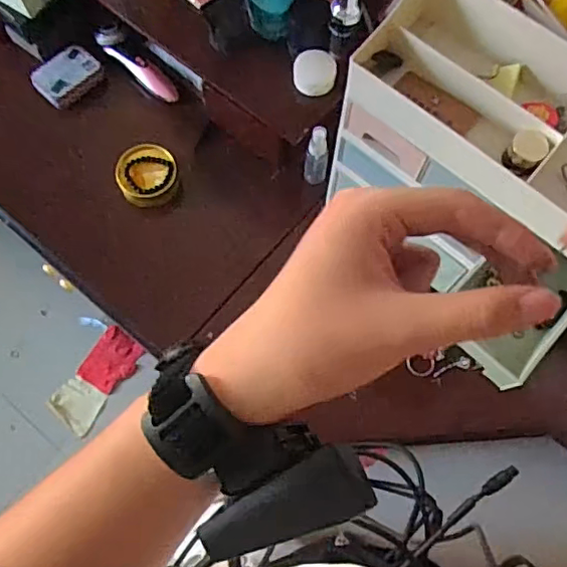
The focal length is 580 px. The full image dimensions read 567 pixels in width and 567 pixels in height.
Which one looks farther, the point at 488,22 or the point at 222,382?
the point at 488,22

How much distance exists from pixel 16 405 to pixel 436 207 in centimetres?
151.0

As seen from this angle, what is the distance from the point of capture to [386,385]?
763 mm

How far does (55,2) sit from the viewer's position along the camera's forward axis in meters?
0.84

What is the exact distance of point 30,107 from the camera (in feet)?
2.85

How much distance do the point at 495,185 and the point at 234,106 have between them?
16.96 inches

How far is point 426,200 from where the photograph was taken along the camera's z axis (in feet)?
0.74

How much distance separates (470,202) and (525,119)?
35.4 cm

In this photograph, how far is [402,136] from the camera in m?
0.56

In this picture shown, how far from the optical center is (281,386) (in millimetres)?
217

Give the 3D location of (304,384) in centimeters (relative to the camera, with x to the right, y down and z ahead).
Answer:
(0.8, 3.8, 21.7)

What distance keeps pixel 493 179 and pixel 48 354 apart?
4.392 feet

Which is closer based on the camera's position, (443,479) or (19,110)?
(443,479)

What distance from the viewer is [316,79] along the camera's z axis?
0.76 metres

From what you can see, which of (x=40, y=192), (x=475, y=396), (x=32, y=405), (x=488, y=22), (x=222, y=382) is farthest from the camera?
(x=32, y=405)

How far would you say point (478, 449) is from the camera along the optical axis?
2.421ft

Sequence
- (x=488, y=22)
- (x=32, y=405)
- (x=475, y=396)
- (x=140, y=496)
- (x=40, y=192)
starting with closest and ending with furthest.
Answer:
(x=140, y=496) < (x=488, y=22) < (x=475, y=396) < (x=40, y=192) < (x=32, y=405)

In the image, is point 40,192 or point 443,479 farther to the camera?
point 40,192

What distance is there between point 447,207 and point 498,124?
14.77 inches

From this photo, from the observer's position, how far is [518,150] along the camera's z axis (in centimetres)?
52.7

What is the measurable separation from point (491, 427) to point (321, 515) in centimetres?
56.0

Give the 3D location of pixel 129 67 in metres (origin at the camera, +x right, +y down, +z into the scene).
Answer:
(-0.226, -0.316, 0.851)

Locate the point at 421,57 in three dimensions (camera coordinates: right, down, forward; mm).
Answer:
(133, -217, 557)
